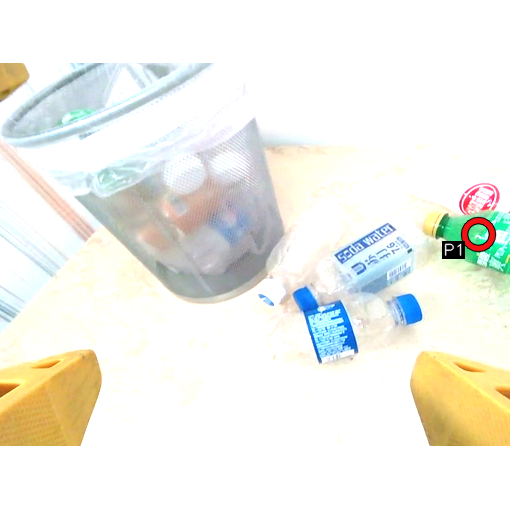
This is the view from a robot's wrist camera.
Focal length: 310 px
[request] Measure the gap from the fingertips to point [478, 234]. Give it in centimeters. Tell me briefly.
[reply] The distance separating point [478, 234] from the fingertips is 33.5 cm.
